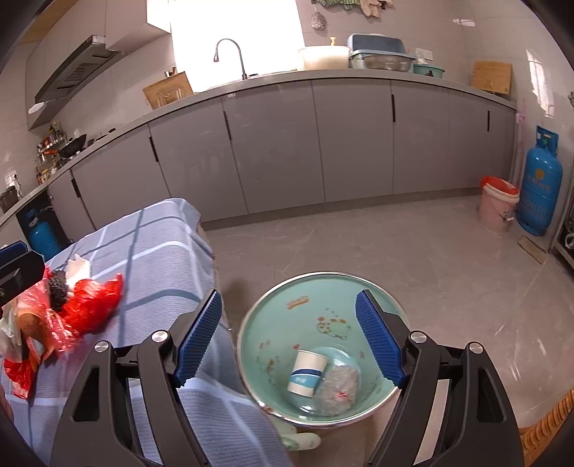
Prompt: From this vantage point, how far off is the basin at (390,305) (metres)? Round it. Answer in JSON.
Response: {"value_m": 0.27}

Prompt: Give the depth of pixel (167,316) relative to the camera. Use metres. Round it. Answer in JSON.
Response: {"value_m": 0.17}

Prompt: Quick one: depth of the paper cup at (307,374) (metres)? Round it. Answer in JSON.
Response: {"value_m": 0.34}

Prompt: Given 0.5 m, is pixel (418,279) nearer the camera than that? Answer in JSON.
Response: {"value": false}

